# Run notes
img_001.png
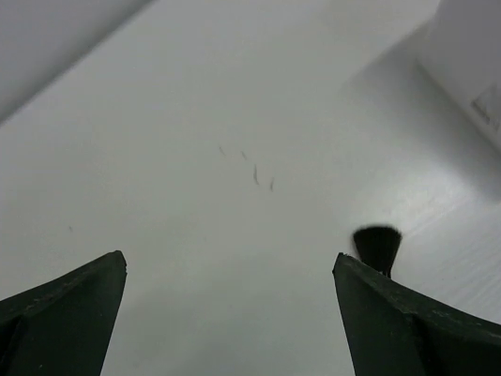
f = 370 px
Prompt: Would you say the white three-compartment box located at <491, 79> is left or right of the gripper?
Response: right

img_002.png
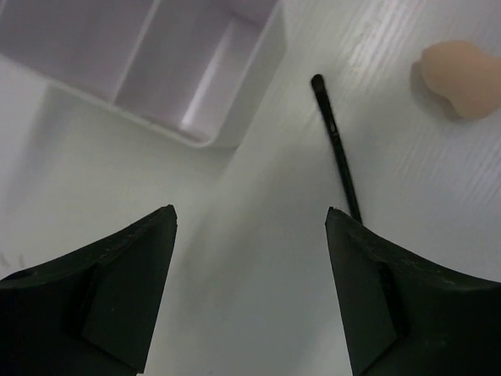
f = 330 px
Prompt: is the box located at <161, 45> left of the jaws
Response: yes

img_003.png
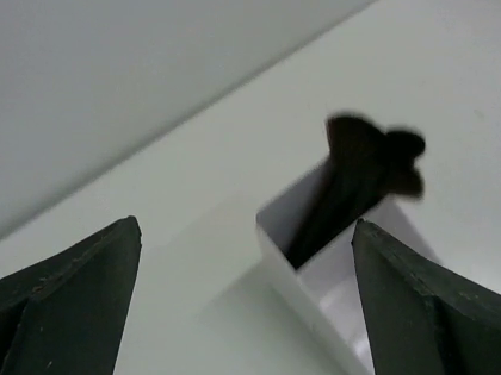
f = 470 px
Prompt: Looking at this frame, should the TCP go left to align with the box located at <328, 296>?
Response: no

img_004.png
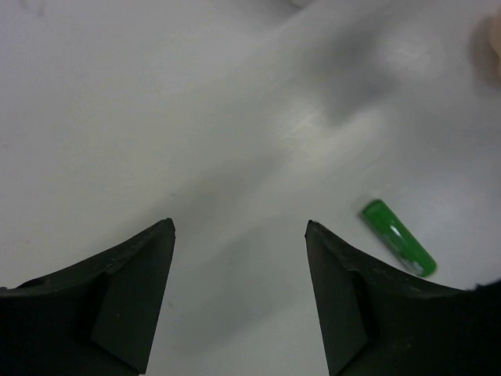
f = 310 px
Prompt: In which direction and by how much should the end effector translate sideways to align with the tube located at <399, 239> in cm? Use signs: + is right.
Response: +11.6

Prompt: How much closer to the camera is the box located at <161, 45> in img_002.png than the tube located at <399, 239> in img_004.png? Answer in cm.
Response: 5.7

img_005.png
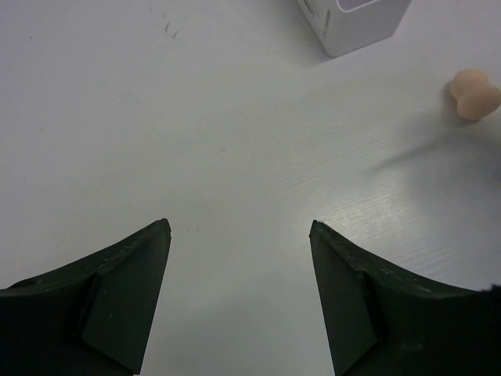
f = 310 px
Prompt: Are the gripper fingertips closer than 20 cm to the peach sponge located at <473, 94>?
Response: no

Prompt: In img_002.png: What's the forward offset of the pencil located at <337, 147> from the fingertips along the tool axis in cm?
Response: 8.2

